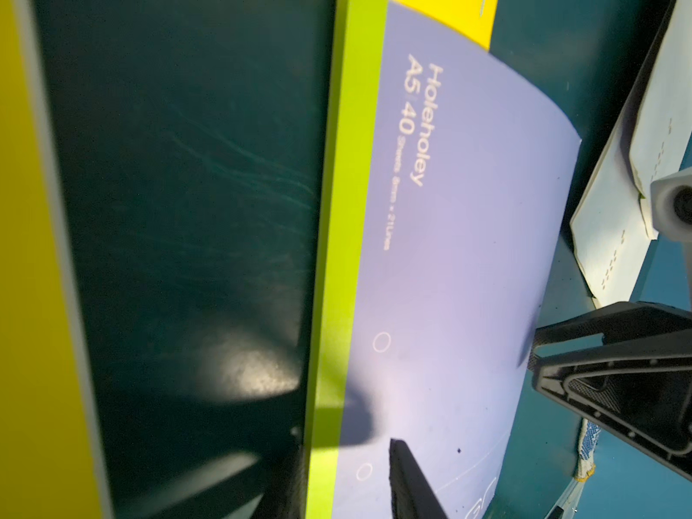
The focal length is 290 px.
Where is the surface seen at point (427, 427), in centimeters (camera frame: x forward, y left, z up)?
(12.2, -3.6, -6.9)

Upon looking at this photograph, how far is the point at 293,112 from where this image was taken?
69 mm

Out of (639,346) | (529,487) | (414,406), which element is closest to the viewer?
(414,406)

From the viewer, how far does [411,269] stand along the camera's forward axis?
0.094 m

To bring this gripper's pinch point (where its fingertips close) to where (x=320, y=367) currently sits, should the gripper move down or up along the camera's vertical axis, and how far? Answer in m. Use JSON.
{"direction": "up", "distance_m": 0.026}

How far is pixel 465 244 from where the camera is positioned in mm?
105

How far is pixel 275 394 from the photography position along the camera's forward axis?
0.268 feet

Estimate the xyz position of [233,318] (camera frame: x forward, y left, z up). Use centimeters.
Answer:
(7.1, 2.8, -1.4)

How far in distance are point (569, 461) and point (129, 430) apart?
564 millimetres

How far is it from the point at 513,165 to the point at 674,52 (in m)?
0.216

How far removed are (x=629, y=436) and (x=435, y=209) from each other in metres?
0.155

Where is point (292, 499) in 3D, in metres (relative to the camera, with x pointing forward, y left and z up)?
(0.069, 0.013, -0.056)

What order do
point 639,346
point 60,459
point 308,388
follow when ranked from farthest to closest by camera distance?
point 639,346
point 308,388
point 60,459

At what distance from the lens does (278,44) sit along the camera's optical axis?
6.4 cm

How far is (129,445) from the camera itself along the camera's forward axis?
0.062m

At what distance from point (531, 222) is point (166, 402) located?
0.150 meters

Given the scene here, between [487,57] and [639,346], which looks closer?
[487,57]

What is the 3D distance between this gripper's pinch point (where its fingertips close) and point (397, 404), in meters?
0.024

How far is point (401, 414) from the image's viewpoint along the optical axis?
0.111 m

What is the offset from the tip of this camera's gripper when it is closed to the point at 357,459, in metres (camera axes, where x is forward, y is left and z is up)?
(0.012, -0.003, -0.014)

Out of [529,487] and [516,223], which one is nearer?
[516,223]

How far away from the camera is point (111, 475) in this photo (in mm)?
61

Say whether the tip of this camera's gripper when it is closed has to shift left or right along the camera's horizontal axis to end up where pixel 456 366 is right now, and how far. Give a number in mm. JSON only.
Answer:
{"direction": "right", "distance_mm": 45}

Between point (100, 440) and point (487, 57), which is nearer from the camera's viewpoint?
point (100, 440)

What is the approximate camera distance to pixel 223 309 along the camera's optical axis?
0.069m

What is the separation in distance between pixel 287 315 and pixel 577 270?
245 millimetres

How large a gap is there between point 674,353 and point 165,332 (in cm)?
19.9
